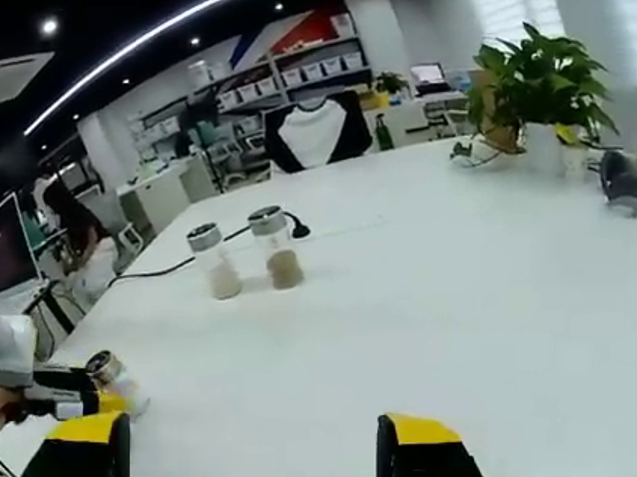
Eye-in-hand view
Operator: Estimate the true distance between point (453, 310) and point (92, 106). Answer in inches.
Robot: Just about 261.3 in.
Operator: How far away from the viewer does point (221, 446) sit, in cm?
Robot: Depth: 25.6 cm.
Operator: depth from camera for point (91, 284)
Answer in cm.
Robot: 176.1 cm.
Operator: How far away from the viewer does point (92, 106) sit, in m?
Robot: 4.583 m, roughly.
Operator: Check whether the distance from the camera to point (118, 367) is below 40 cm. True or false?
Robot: true
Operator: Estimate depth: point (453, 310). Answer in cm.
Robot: Around 35.7 cm.
